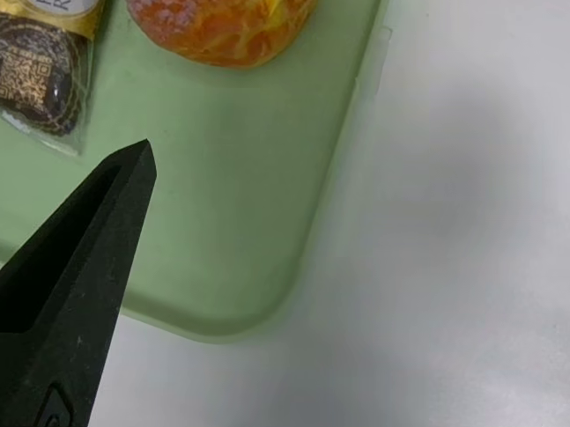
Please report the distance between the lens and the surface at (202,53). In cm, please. 21.3
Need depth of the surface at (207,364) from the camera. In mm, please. 235
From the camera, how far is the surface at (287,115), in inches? 9.2
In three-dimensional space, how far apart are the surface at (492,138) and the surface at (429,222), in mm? 41
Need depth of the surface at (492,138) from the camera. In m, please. 0.217
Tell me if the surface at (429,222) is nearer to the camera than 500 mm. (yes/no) yes
